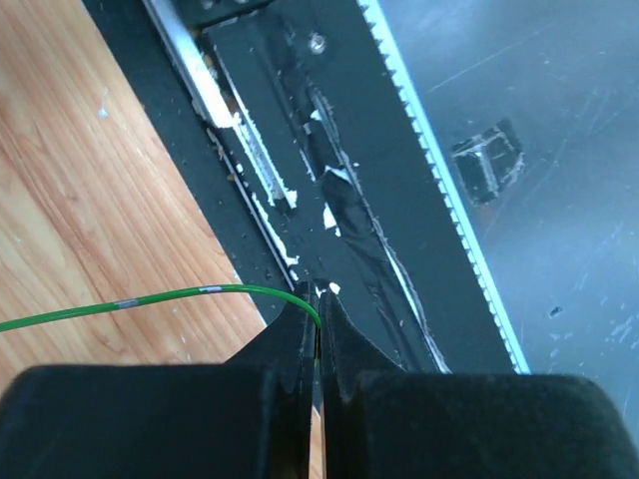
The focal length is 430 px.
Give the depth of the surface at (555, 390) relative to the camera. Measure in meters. about 0.034 m
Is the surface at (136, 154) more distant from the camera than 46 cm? no
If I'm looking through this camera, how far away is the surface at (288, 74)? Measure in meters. about 0.256 m
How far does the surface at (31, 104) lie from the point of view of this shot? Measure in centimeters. about 21.4 cm
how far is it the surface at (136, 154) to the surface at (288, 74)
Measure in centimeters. about 9.8 cm
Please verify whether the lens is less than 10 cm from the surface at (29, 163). no
